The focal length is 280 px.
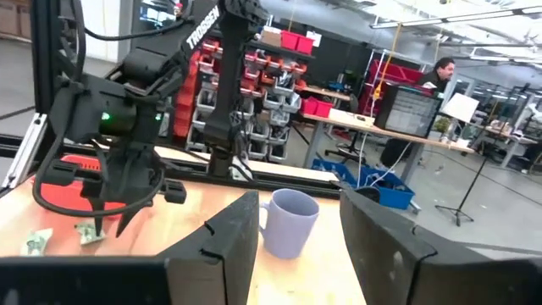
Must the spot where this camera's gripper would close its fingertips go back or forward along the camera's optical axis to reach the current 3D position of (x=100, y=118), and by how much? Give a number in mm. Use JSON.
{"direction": "forward", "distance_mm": 192}

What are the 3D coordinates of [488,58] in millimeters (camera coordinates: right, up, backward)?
(3713, 1657, -4679)

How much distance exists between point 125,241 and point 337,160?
333.4 cm

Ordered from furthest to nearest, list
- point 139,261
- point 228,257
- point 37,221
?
point 37,221 > point 228,257 > point 139,261

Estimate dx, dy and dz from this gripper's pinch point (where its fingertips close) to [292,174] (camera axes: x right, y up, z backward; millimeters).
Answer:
(48, -42, -698)

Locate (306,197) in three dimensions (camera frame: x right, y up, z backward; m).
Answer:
(0.062, -0.079, -0.497)

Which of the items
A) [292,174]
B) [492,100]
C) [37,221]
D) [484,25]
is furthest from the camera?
[492,100]

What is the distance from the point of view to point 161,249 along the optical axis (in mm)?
432

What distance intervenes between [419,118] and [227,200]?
2.390 m

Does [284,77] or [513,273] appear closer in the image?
[513,273]

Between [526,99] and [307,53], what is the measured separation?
4.719m

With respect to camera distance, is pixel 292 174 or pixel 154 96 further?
pixel 292 174

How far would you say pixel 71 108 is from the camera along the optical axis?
0.297 metres

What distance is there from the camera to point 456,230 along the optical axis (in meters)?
2.683

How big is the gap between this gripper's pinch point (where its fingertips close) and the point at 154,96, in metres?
0.302

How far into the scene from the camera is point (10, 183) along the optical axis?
48.2 cm

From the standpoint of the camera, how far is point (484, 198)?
12.369ft

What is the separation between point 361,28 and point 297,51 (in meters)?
3.226

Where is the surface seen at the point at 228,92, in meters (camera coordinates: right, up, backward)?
(-0.095, 0.132, -0.590)

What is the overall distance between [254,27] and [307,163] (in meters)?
2.349

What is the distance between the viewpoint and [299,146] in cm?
366.2

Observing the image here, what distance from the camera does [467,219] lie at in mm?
3003

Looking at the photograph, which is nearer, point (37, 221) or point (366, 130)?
point (37, 221)

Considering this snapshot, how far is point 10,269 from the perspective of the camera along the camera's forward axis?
0.115 ft

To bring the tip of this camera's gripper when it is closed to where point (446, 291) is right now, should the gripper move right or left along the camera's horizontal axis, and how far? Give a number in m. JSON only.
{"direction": "right", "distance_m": 0.022}

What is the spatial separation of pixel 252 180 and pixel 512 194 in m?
5.224

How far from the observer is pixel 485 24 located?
4.259 m
